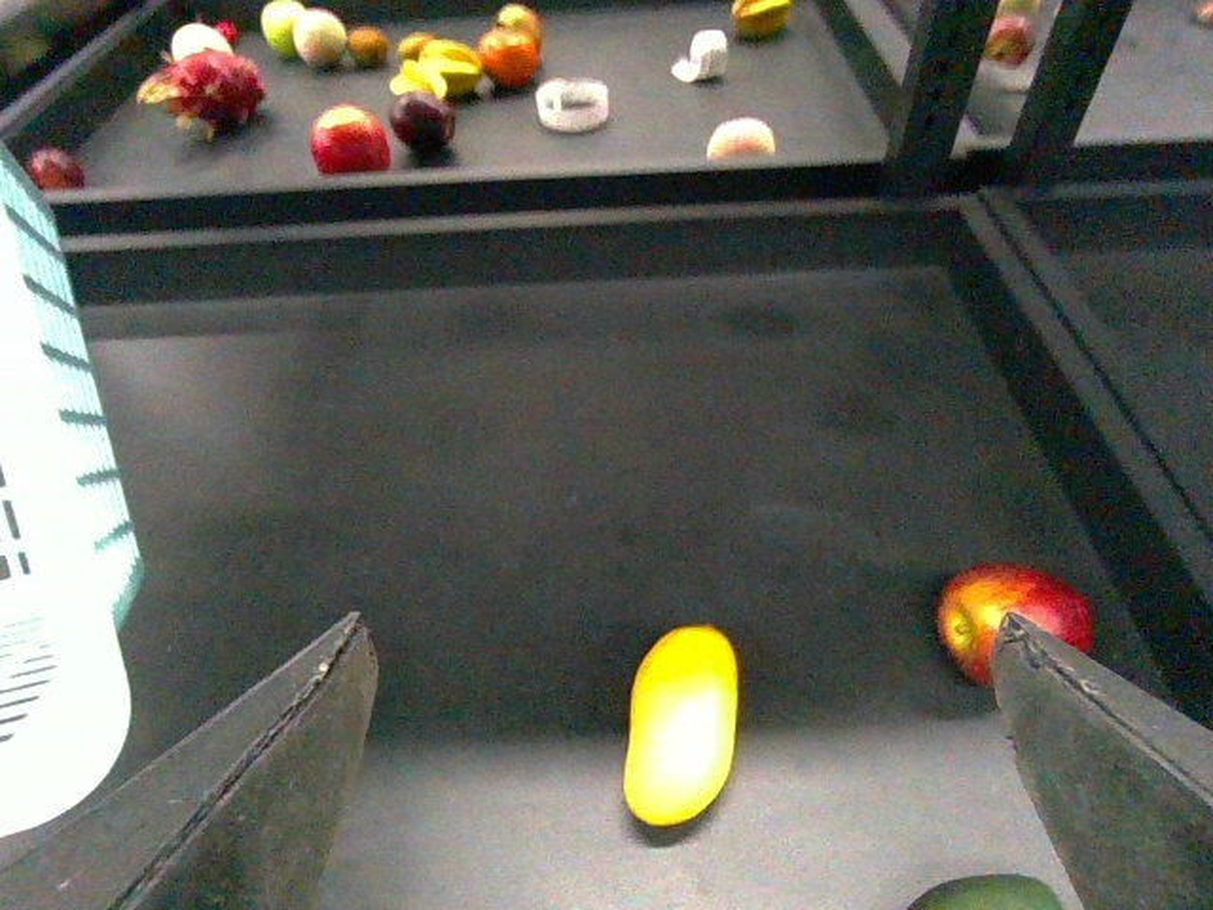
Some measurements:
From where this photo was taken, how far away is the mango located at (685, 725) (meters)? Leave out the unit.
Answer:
0.426
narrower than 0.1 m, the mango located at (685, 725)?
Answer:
Yes.
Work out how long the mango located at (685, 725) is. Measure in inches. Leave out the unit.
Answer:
4.5
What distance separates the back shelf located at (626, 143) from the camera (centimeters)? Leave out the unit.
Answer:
95.7
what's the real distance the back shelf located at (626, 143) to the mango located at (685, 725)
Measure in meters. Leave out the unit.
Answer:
0.769
